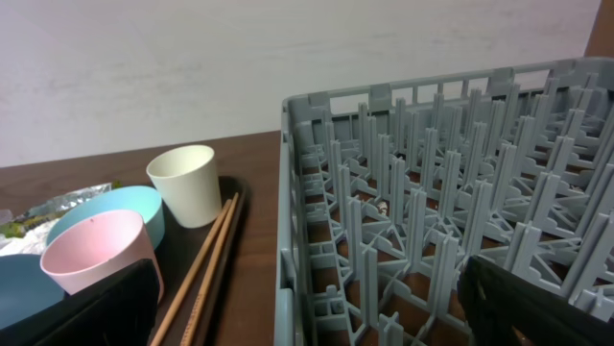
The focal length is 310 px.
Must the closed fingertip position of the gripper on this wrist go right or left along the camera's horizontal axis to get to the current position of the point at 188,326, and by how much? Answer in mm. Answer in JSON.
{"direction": "left", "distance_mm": 98}

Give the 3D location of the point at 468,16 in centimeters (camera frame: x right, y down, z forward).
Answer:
(27.6, -25.9, 51.7)

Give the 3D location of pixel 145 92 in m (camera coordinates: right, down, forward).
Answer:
(-0.291, -0.145, 0.568)

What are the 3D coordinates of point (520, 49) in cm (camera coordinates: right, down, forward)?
(38.2, -21.6, 54.5)

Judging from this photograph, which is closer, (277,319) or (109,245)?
(277,319)

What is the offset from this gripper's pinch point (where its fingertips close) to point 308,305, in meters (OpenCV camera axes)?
(0.004, 0.070, 0.149)

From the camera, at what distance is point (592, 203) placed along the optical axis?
0.29 meters

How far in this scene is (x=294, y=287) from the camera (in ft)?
0.59

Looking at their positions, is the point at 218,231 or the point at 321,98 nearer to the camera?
the point at 218,231

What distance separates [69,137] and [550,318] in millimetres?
757

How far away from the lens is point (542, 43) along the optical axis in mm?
541

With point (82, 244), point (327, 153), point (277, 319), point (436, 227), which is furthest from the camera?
point (327, 153)

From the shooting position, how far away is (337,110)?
1.641ft

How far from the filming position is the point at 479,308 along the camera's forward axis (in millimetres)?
83

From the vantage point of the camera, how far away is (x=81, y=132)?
60.4 cm

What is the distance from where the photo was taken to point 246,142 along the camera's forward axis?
582 mm

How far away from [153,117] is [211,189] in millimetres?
317

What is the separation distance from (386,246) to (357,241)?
5.6 centimetres

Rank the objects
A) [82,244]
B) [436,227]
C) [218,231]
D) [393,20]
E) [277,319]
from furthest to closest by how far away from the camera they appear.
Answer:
[393,20] > [218,231] > [436,227] > [82,244] > [277,319]

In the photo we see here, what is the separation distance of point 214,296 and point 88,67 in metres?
0.49

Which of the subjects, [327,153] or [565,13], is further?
[565,13]

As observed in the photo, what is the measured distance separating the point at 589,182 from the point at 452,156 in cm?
19.8

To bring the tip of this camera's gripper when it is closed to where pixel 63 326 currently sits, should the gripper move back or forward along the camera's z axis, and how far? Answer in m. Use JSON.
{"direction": "back", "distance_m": 0.037}

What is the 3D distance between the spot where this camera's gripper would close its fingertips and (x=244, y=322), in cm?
20.2

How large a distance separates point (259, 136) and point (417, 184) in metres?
0.32

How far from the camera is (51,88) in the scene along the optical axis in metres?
0.56

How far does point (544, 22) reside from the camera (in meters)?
0.52
